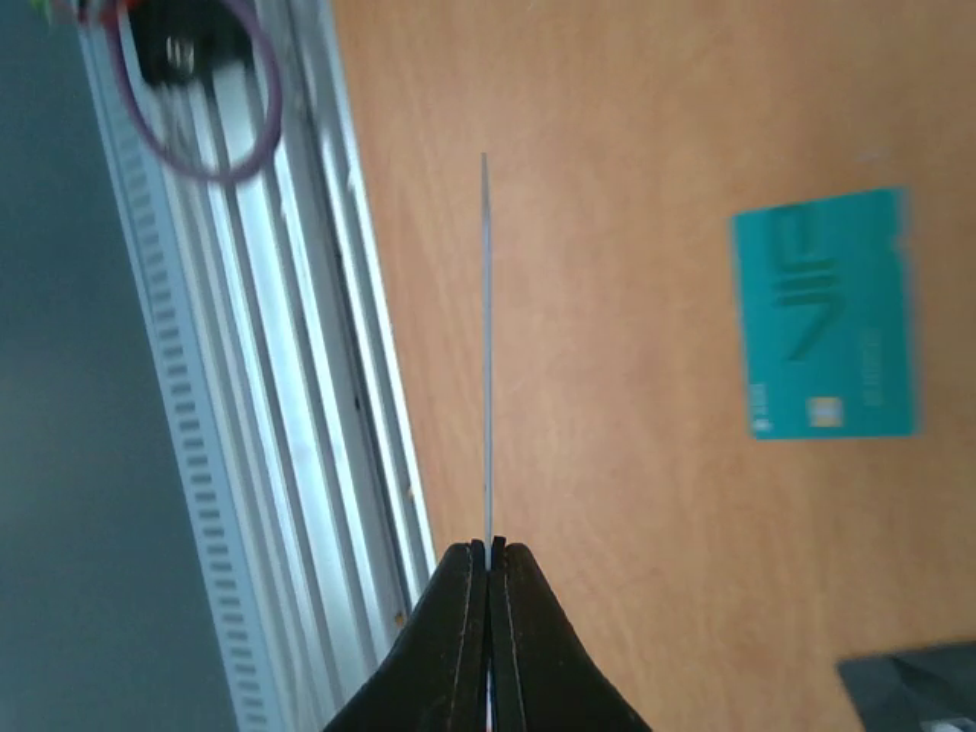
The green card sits 20.9 cm from the camera.
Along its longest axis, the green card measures 8.4 cm.
